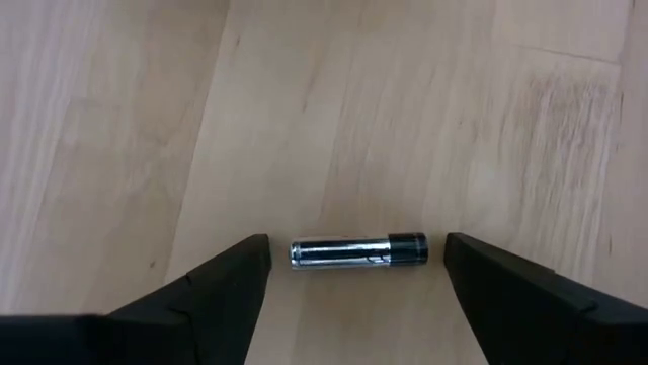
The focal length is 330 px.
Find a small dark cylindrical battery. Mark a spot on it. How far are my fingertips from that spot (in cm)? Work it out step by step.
Where the fingertips would meet: at (357, 240), depth ≈ 10.9 cm
Small dark cylindrical battery: at (397, 249), depth ≈ 10.4 cm
Forward = object depth − fingertip depth = 10.4 − 10.9 = -0.5 cm
Right of the fingertips ≈ 1.2 cm
Down from the fingertips ≈ 0.2 cm
Distance = √(forward² + right² + down²) = √((-0.5)² + 1.2² + 0.2²) = 1.3 cm
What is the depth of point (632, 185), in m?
0.110
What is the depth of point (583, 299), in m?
0.061
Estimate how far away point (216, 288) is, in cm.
6.7
